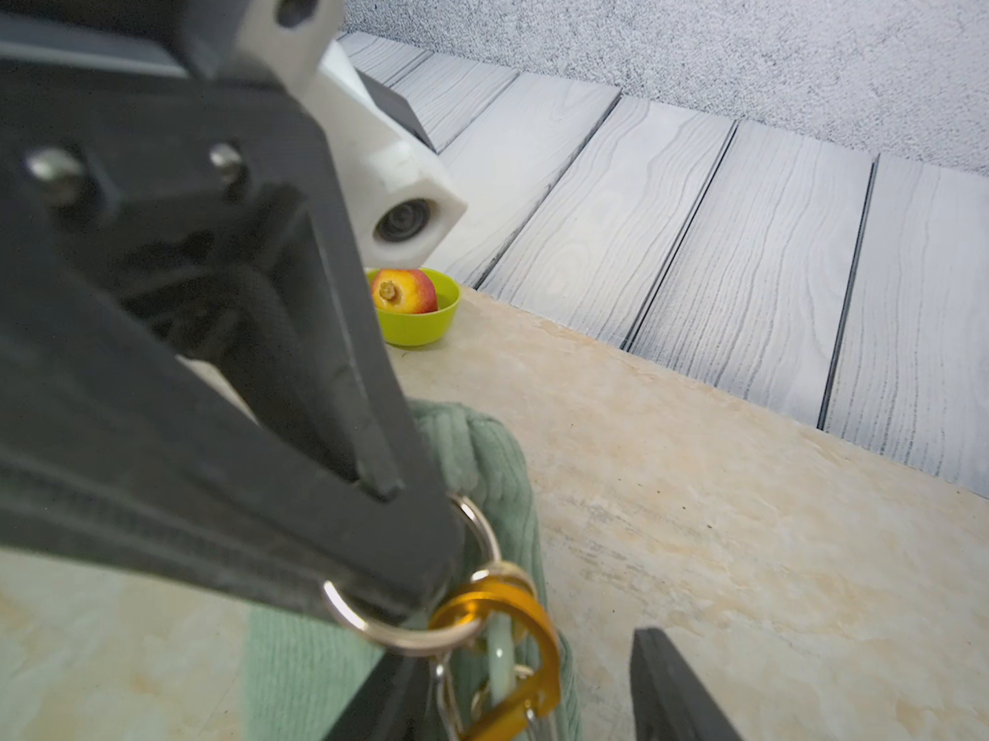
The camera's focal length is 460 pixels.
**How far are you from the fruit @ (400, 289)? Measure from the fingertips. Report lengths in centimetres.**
37.7

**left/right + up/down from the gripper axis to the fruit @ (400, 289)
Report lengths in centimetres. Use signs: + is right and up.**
(-12.3, -4.1)

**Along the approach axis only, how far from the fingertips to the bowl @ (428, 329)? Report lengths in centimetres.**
35.2

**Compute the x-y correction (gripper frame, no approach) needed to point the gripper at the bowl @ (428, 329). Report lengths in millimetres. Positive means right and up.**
(-101, -78)

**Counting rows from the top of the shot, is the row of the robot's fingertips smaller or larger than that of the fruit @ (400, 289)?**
larger

